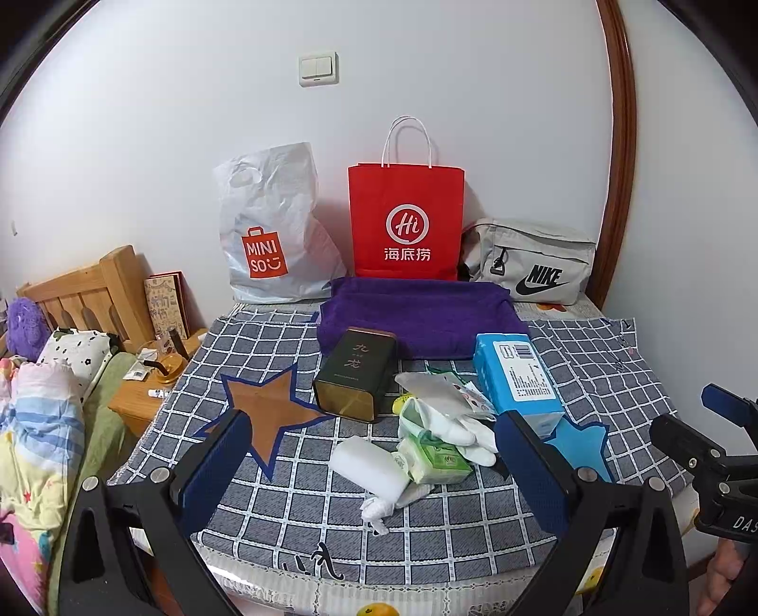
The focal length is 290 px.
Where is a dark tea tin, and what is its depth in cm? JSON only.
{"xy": [357, 375], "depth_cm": 35.0}
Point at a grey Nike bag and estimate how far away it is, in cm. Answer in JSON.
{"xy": [536, 267], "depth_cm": 56.3}
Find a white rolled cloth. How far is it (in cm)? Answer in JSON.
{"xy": [367, 467], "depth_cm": 26.2}
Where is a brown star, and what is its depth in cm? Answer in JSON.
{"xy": [272, 408], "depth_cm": 37.8}
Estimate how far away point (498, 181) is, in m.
0.596
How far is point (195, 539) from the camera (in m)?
0.209
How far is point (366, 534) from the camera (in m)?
0.243
